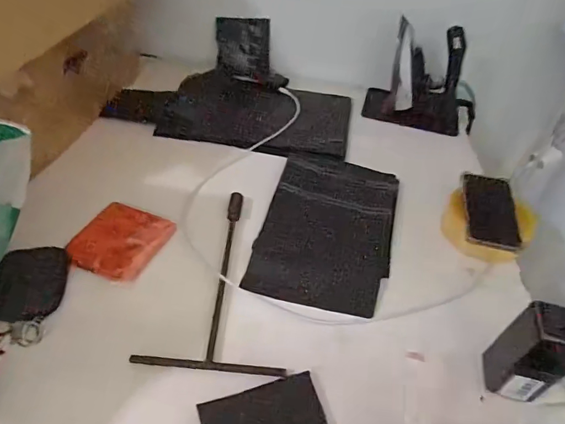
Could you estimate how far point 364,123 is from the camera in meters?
0.862

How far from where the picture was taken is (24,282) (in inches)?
20.01

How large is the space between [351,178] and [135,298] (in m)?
0.422

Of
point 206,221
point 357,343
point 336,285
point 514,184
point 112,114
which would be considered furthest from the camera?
point 514,184

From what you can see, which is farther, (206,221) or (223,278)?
(206,221)

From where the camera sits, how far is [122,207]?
62.1cm

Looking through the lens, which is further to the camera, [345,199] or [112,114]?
[112,114]

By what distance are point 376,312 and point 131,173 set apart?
458 millimetres

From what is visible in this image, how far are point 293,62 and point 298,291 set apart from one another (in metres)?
0.777

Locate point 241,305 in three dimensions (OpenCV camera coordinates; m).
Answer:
(-0.055, 0.125, 0.540)

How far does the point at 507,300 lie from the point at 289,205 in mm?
349

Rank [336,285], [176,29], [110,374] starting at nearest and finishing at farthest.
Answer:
[110,374]
[336,285]
[176,29]

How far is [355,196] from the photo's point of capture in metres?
0.705

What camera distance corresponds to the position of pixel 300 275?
0.585m

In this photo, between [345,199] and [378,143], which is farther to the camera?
[378,143]

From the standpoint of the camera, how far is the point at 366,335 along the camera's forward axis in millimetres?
526

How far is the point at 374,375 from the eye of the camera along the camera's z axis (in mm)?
488

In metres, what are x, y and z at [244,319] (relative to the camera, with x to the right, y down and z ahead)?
(-0.051, 0.140, 0.525)

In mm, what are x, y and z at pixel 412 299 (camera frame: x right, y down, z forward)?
(184, 124, 577)

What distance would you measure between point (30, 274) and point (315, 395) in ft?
1.289

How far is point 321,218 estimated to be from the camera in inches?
25.96

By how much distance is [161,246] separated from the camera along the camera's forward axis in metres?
0.593

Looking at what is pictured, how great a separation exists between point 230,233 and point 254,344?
181 millimetres
